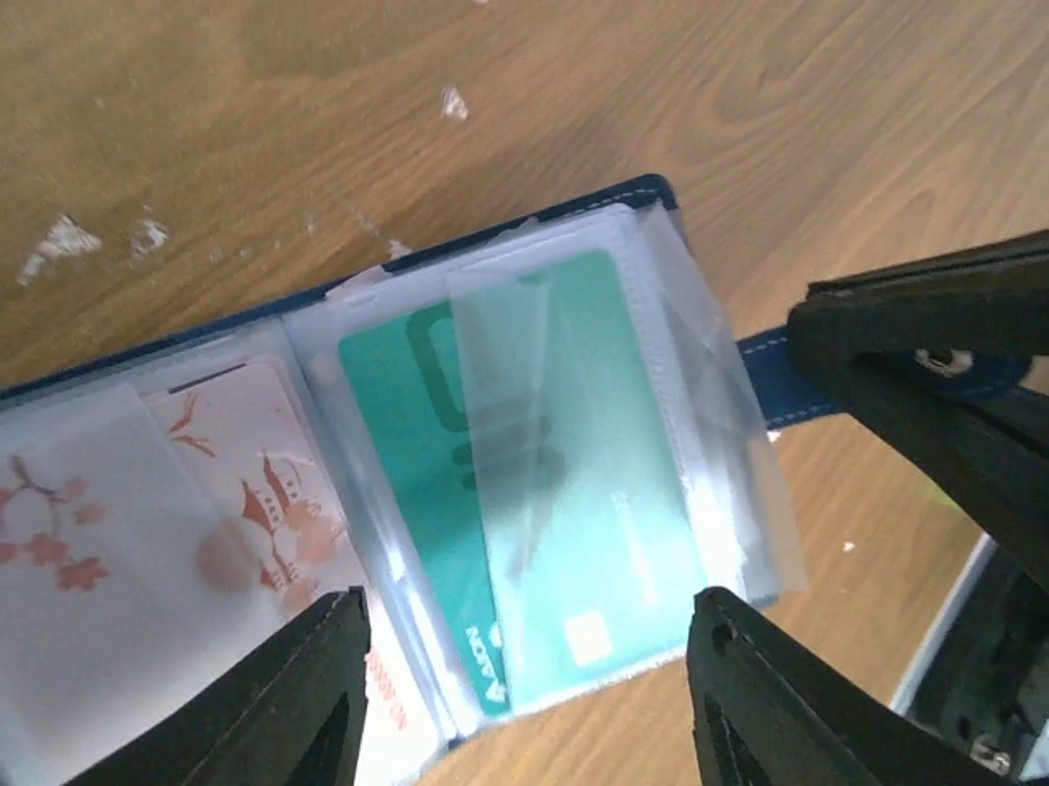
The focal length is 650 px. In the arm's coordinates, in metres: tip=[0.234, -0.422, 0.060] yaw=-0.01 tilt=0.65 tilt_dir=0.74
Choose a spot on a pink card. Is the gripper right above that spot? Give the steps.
Pink card: at (231, 424)
Where the gripper would land: (443, 575)
Gap right in the image: about -0.036 m
Gap up in the image: about 0.030 m
Image right, in the arm's axes = (cos(yaw), sin(yaw)) = (cos(-0.01), sin(-0.01)) = (1.000, -0.010)
Image up, in the arm's axes = (-sin(yaw), cos(yaw)) = (0.010, 1.000)
Move = gap right * image right + gap up * image up = -0.036 * (1.000, -0.010) + 0.030 * (0.010, 1.000) = (-0.036, 0.030) m
Target = tip + move = (0.234, -0.422) + (-0.036, 0.030) = (0.198, -0.392) m
Distance to move = sqrt((-0.036)^2 + 0.030^2) = 0.047 m
Lined up (within 0.02 m)? 0.047 >= 0.02, so no
